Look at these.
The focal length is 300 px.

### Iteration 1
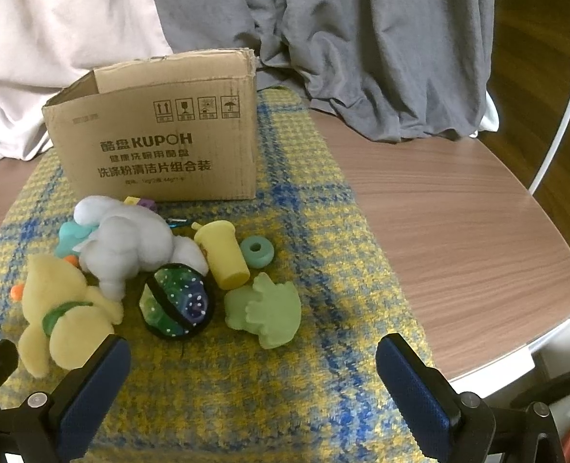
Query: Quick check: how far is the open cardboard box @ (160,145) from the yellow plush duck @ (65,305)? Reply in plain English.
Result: A string stretched from the open cardboard box @ (160,145) to the yellow plush duck @ (65,305) would measure 180 mm.

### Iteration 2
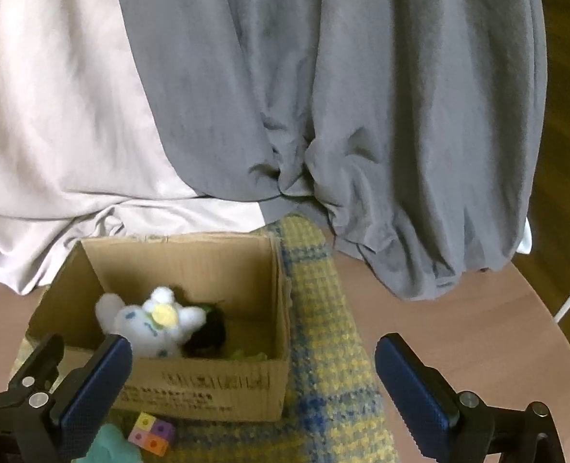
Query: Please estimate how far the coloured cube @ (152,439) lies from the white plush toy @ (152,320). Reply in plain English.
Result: The real-world distance between the coloured cube @ (152,439) and the white plush toy @ (152,320) is approximately 135 mm.
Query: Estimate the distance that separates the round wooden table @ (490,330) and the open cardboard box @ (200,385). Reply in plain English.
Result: A straight line from the round wooden table @ (490,330) to the open cardboard box @ (200,385) would be 445 mm long.
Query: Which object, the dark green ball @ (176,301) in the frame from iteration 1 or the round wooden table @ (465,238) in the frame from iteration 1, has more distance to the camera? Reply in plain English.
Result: Comparing the dark green ball @ (176,301) in the frame from iteration 1 with the round wooden table @ (465,238) in the frame from iteration 1, the object at greater depth is the round wooden table.

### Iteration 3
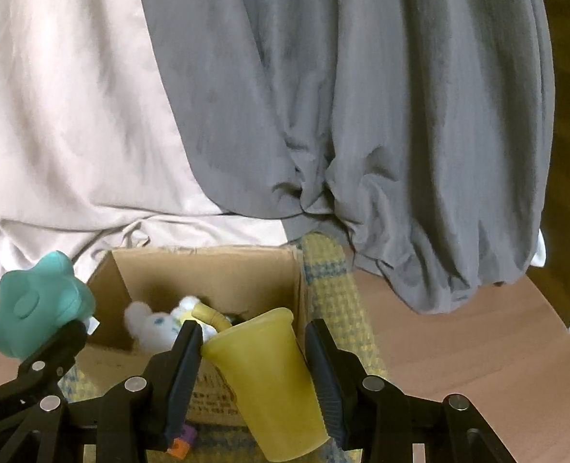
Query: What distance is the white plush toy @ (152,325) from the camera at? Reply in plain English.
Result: The white plush toy @ (152,325) has a depth from the camera of 271 mm.
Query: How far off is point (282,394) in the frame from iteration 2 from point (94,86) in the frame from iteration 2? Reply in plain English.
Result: Point (94,86) in the frame from iteration 2 and point (282,394) in the frame from iteration 2 are 472 mm apart.
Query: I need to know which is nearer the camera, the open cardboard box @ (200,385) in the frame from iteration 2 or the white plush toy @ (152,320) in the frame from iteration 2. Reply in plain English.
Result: Of the open cardboard box @ (200,385) in the frame from iteration 2 and the white plush toy @ (152,320) in the frame from iteration 2, the lower depth value goes to the open cardboard box.
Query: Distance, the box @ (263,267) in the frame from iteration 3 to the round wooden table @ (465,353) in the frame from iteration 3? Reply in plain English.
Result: distance from the box @ (263,267) in the frame from iteration 3 to the round wooden table @ (465,353) in the frame from iteration 3 is roughly 333 mm
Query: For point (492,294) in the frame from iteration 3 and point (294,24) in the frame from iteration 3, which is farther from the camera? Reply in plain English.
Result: Out of point (492,294) in the frame from iteration 3 and point (294,24) in the frame from iteration 3, the one further from the camera is point (492,294) in the frame from iteration 3.
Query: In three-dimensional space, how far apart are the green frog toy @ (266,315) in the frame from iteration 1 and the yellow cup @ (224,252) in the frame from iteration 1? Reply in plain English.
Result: The estimated distance from the yellow cup @ (224,252) in the frame from iteration 1 to the green frog toy @ (266,315) in the frame from iteration 1 is 72 mm.
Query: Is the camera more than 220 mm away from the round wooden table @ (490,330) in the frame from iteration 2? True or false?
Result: true
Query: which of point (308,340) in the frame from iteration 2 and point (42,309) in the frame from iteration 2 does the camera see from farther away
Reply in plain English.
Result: Looking at point (308,340) in the frame from iteration 2 and point (42,309) in the frame from iteration 2, the one further back is point (308,340) in the frame from iteration 2.
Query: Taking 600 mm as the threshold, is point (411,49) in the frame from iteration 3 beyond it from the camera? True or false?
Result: false
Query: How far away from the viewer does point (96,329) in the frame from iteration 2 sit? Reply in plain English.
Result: The estimated depth of point (96,329) in the frame from iteration 2 from the camera is 303 mm.
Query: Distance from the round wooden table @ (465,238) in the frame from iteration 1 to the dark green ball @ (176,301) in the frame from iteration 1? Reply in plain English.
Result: Measured in 3D, the distance from the dark green ball @ (176,301) in the frame from iteration 1 to the round wooden table @ (465,238) in the frame from iteration 1 is 350 mm.
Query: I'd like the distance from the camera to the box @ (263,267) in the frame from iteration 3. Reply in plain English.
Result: The range from the camera to the box @ (263,267) in the frame from iteration 3 is 336 mm.
